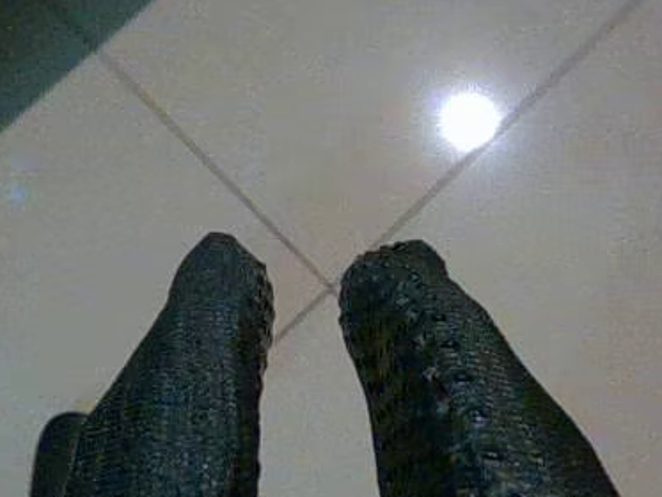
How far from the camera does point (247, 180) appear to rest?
718 millimetres

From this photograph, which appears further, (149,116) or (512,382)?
(149,116)

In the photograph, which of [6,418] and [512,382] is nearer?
[512,382]

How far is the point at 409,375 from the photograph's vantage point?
7.3 centimetres

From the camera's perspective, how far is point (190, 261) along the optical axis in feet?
0.307

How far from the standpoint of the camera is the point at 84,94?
759mm

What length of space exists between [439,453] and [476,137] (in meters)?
0.680

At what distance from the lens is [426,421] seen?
0.228 ft

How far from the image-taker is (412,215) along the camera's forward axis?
0.696 meters

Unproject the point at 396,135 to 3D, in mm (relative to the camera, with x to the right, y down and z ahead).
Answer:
(65, -114, 723)

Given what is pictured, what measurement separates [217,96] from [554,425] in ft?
2.331

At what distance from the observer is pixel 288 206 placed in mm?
709

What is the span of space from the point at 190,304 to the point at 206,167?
2.172 ft

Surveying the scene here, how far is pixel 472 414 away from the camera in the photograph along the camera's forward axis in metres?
0.067

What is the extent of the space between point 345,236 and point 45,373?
0.323 meters

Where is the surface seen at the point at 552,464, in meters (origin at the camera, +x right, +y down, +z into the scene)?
(0.019, 0.019, 0.065)

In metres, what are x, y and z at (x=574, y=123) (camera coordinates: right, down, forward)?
(0.237, -0.123, 0.717)

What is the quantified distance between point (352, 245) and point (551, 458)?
0.628m

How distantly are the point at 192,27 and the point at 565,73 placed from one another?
394mm

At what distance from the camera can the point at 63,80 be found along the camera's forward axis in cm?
76.4

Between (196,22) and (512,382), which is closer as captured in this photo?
(512,382)
